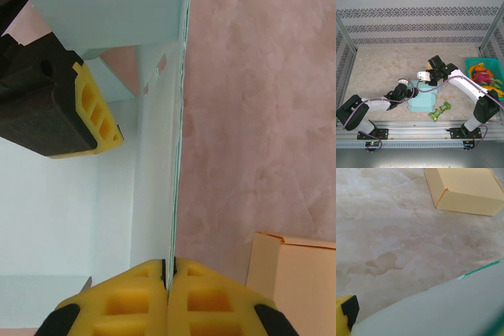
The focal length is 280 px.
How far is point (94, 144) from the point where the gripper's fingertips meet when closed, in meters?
0.07

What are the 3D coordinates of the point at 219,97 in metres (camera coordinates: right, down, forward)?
(0.053, -0.073, 0.287)

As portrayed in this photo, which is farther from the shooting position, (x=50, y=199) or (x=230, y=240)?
(x=230, y=240)

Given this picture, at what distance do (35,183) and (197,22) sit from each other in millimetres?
220

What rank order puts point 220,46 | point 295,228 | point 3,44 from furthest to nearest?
point 295,228 > point 220,46 > point 3,44

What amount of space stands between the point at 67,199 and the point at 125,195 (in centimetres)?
4.8

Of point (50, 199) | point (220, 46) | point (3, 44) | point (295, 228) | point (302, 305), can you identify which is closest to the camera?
point (3, 44)

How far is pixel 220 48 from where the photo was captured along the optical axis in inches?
11.40

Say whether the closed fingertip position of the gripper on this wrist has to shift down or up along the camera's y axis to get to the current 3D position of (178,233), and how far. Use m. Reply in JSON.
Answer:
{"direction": "down", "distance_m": 0.028}

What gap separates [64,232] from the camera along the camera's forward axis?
0.22 meters

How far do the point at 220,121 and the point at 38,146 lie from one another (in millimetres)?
195

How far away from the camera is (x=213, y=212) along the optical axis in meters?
0.28

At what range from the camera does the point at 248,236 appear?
0.959 feet

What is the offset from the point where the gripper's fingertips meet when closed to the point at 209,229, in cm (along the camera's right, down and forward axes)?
(4.1, 2.7, 18.6)

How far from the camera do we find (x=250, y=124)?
298 millimetres

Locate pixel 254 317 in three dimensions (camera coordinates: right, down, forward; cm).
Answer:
(1.9, 3.2, 5.8)

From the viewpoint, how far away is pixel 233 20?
296 millimetres

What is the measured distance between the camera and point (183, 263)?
0.09 m

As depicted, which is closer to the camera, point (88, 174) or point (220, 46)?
point (88, 174)

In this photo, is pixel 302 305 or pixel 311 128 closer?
pixel 302 305

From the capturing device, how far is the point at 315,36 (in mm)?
330

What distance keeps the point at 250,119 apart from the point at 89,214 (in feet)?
0.63

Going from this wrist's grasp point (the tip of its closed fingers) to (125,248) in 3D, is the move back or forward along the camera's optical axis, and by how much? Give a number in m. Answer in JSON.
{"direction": "forward", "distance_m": 0.143}

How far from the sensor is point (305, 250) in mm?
264

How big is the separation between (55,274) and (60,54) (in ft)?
0.59

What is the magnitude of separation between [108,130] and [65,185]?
103 millimetres

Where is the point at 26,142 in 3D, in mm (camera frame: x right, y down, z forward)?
(-70, -12, 136)
